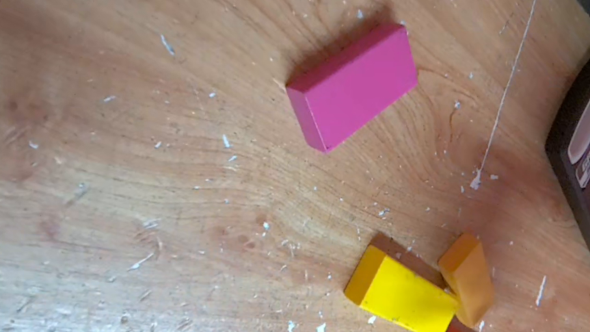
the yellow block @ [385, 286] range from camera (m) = 0.249
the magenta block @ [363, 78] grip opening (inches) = 1.2
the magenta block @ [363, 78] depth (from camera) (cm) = 20.0
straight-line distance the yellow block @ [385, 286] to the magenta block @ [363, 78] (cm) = 10.7
